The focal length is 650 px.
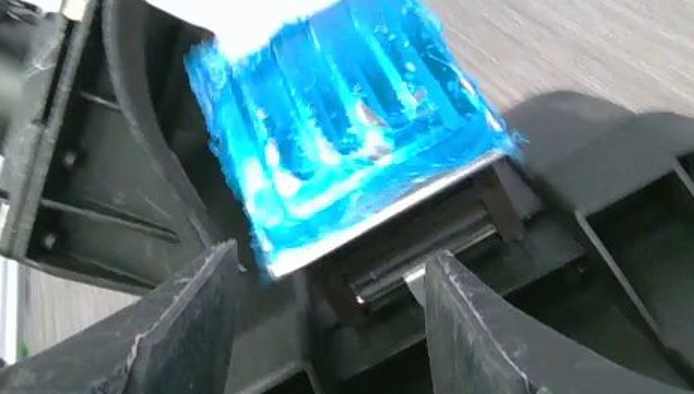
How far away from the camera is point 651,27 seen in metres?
0.502

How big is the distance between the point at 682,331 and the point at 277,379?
0.327 feet

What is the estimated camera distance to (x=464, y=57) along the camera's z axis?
576mm

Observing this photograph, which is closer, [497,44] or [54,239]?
[54,239]

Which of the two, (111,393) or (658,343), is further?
(658,343)

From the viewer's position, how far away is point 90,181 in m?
0.229

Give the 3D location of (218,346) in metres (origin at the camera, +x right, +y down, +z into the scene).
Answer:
(-0.025, 0.029, 0.126)

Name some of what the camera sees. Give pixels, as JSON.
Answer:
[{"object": "blue latch", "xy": [347, 113]}]

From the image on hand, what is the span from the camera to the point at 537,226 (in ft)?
0.586

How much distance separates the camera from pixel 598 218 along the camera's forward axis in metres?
0.167

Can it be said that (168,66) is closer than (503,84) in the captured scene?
Yes

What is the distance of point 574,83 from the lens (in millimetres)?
500

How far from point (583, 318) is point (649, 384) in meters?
0.094

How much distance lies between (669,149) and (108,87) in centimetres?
17.6

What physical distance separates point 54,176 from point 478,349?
178 mm

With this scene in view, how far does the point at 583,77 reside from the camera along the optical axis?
500 mm

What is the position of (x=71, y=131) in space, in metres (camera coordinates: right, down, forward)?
(-0.094, -0.022, 0.220)

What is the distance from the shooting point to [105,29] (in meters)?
0.212
